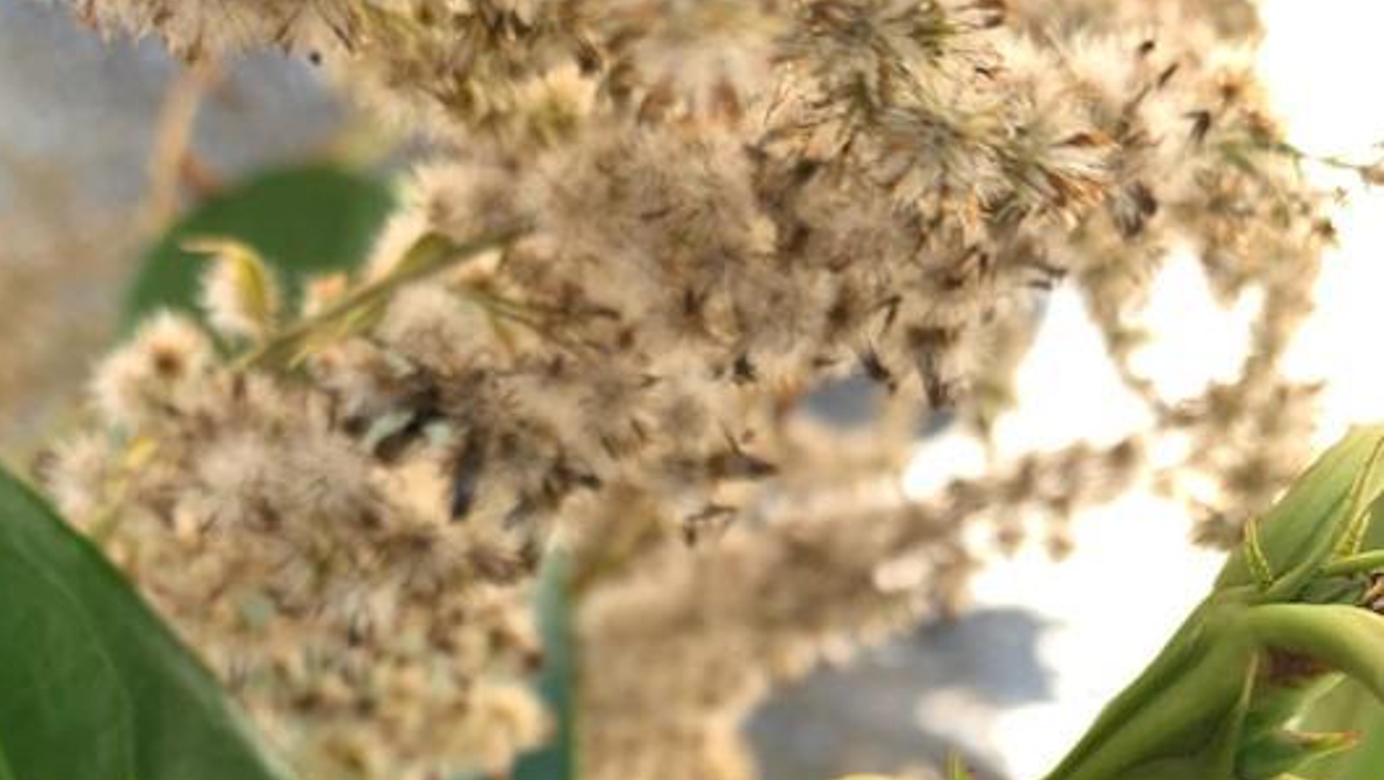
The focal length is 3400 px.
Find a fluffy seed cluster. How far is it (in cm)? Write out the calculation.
Location: (312, 579)
Endpoints: (119, 354), (485, 773)
Size in pixels = sqrt((485 - 119)^2 + (773 - 354)^2) = 556 px
Actual size: about 3.4 cm
Distance = focal length * actual size / size in pixels = 3400 * 3.4 / 556 = 20.8 cm
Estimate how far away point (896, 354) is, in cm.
18.2
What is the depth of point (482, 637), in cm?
21.4
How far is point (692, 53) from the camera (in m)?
0.160
